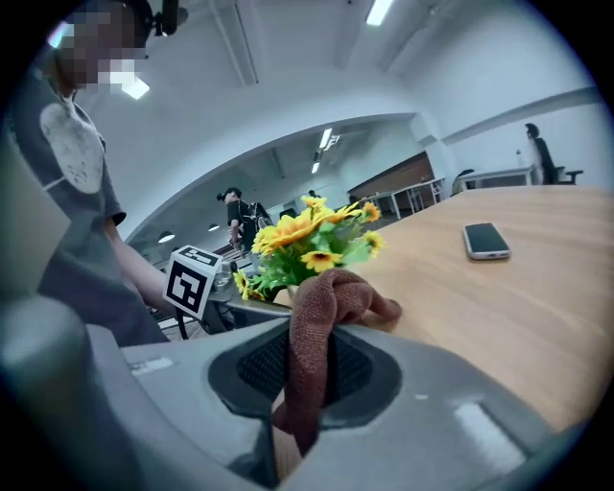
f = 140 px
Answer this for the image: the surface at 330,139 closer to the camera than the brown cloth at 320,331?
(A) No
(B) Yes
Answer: A
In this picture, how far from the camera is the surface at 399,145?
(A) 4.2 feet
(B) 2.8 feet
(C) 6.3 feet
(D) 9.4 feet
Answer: D
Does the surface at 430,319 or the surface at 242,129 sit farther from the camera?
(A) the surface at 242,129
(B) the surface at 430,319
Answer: A
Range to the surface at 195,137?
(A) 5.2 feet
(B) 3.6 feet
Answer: A
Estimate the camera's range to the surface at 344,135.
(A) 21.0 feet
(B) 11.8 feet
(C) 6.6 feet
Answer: B
